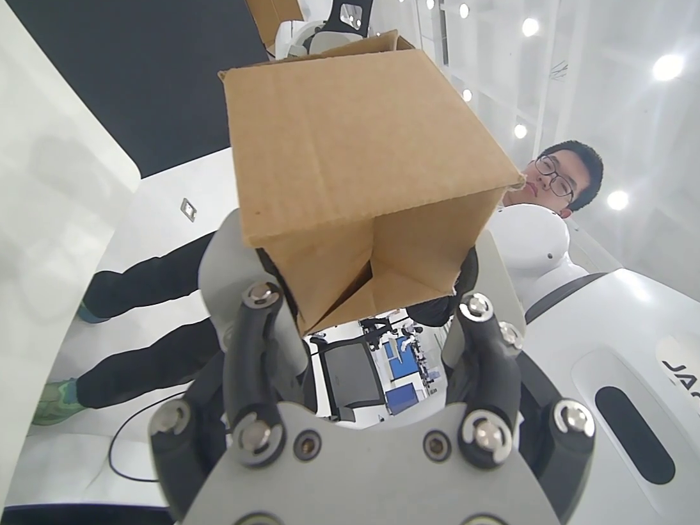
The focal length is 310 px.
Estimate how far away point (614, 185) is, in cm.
383.5
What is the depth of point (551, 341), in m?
0.28
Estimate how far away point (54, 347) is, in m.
0.28
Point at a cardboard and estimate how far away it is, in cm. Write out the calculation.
Position in the image: (370, 178)
Endpoints: (240, 208), (499, 147)
Span in the image = √((499 − 240)² + (208 − 147)²) = 266 px
Physical span ≈ 7.6 cm
Distance from the camera = focal length × physical span / span in the image = 310 × 7.6 / 266 = 8.9 cm
